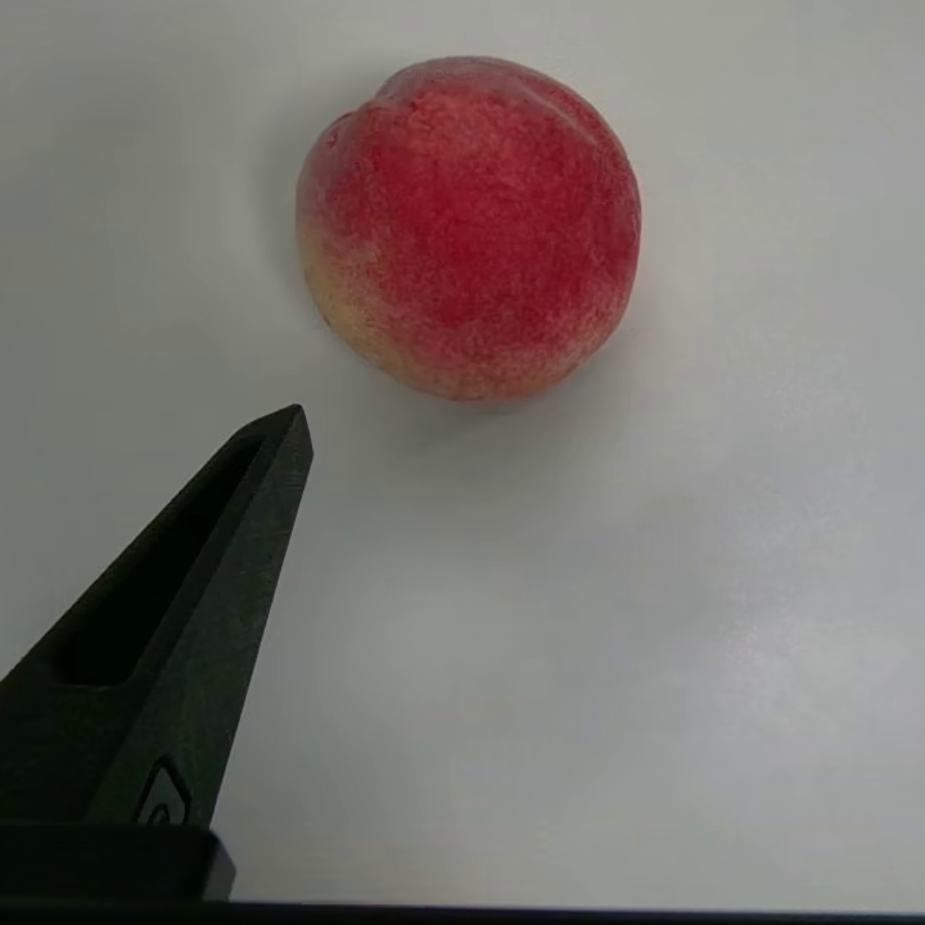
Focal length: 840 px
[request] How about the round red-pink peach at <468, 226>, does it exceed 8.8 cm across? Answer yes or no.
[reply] no
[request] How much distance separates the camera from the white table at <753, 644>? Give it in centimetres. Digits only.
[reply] 23.9
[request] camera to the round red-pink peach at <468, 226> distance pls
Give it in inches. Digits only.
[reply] 5.9
